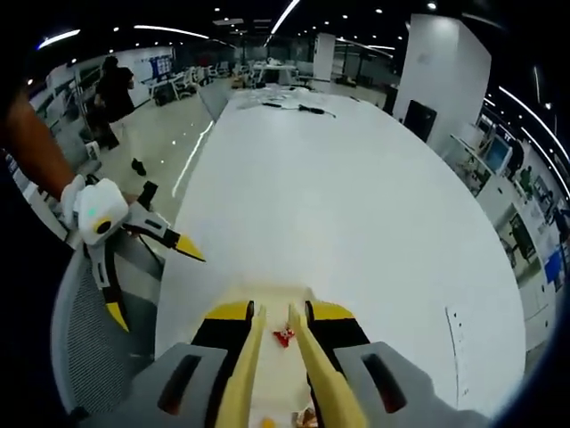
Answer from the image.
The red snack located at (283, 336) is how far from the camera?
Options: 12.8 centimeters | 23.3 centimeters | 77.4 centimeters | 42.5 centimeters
23.3 centimeters
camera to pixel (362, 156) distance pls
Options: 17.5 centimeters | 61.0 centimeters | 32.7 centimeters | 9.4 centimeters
61.0 centimeters
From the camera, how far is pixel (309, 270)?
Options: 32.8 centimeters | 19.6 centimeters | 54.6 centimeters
32.8 centimeters
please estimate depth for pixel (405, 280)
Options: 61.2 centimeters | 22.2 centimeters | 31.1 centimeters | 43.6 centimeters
31.1 centimeters
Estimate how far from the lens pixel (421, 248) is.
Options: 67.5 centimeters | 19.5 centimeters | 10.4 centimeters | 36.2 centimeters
36.2 centimeters
